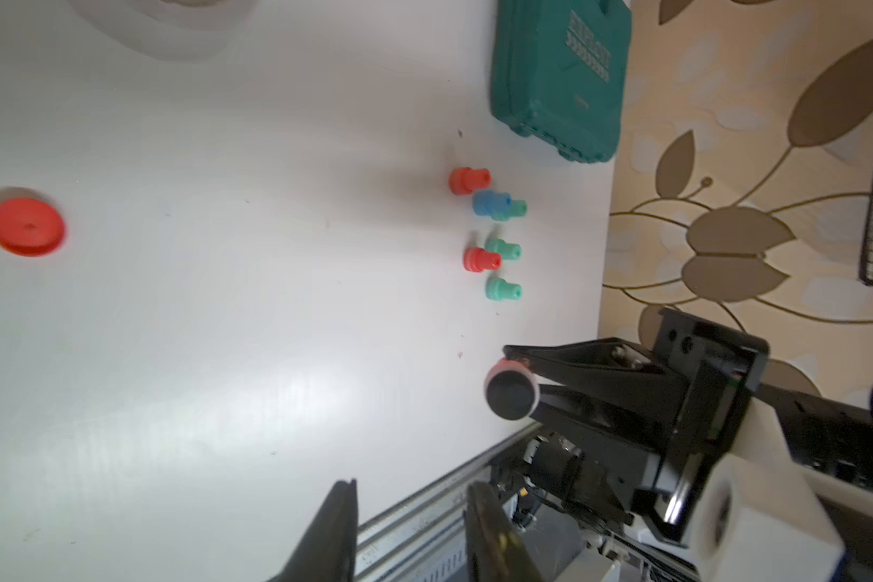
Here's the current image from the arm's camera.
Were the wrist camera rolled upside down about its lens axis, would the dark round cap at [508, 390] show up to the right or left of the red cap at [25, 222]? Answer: left
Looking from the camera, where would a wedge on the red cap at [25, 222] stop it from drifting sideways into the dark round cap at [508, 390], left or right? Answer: right
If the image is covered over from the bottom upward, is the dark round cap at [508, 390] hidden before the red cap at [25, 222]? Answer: yes
